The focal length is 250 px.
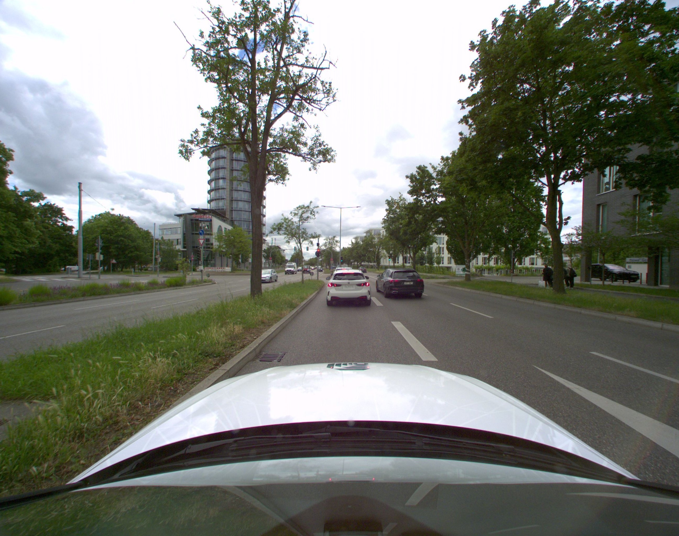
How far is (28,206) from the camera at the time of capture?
76.4 feet

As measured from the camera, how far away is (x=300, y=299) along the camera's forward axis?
34.9ft

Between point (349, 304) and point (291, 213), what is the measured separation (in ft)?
38.7

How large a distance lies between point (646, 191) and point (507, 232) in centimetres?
2594

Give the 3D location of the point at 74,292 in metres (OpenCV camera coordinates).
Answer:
(-14.20, 1.33, 13.39)

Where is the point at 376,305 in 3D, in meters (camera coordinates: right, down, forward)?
(1.29, 1.53, 10.22)

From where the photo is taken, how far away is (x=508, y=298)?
11581 millimetres

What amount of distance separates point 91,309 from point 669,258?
29784mm

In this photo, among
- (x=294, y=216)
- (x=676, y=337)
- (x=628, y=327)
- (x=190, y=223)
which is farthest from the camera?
(x=190, y=223)

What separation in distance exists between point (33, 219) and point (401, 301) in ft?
115

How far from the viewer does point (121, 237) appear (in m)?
51.2

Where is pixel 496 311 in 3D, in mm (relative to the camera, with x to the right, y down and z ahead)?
(5077, 1493, 8491)

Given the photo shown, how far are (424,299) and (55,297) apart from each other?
58.3ft

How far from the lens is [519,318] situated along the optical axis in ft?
23.8

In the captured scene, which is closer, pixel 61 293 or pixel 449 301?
pixel 449 301

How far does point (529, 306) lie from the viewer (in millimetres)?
9416

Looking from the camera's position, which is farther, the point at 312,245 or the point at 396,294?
the point at 312,245

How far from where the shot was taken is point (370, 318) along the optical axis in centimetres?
754

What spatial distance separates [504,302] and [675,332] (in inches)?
190

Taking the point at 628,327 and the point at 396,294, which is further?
the point at 396,294

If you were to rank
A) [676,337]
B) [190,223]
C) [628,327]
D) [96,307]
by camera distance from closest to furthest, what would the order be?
[676,337] < [628,327] < [96,307] < [190,223]

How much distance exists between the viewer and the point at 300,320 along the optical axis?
7395 millimetres

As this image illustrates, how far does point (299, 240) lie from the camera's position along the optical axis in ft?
62.3
